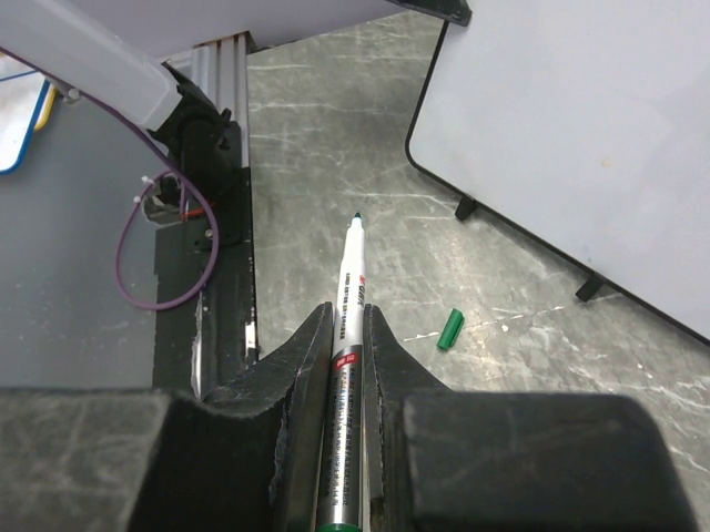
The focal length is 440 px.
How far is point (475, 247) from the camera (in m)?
0.47
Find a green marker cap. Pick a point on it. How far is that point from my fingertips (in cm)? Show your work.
Where the fingertips would meet: pixel (347, 317), depth ≈ 14.9 cm
Green marker cap: pixel (455, 321), depth ≈ 43.4 cm
Forward = object depth − fingertip depth = 43.4 − 14.9 = 28.5 cm
Right of the fingertips ≈ 9.7 cm
Down from the fingertips ≈ 4.0 cm
Distance = √(forward² + right² + down²) = √(28.5² + 9.7² + 4.0²) = 30.4 cm
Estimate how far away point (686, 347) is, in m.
0.40
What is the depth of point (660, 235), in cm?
36.5
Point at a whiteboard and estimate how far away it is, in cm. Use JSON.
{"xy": [563, 115], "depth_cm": 40.2}
